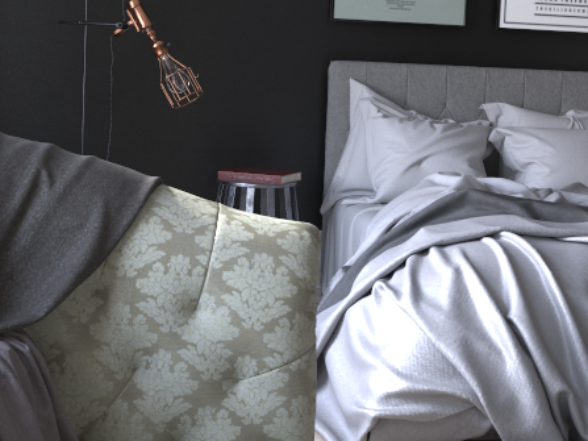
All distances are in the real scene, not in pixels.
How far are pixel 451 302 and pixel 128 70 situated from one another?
3.03 metres

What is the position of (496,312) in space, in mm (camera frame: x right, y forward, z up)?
(681, 3909, -310)

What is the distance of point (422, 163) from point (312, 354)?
137 inches

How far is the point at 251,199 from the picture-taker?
584 centimetres

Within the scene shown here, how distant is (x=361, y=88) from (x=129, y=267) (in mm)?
4027

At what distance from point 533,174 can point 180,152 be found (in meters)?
1.94

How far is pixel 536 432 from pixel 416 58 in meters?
3.28

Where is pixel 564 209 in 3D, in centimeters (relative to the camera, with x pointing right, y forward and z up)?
(108, 460, 4)

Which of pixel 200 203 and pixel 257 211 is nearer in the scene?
pixel 200 203

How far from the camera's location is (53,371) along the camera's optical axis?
2440mm

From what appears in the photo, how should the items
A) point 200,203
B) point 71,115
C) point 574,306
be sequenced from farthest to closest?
point 71,115
point 574,306
point 200,203

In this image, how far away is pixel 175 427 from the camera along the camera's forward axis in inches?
98.0

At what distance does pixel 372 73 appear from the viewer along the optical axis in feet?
21.1

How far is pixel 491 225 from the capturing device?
14.5 ft

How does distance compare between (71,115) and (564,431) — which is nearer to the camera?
(564,431)

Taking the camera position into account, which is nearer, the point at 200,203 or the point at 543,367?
the point at 200,203

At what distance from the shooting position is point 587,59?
6.75m

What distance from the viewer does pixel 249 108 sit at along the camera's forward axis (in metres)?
6.54

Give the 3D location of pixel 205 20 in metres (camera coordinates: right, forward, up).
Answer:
(-0.48, 6.44, 1.10)

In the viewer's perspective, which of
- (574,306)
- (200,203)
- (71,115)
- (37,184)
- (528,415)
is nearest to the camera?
(37,184)

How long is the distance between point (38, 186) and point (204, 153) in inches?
161

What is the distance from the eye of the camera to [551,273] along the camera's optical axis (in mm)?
4048

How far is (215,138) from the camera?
6.54 m
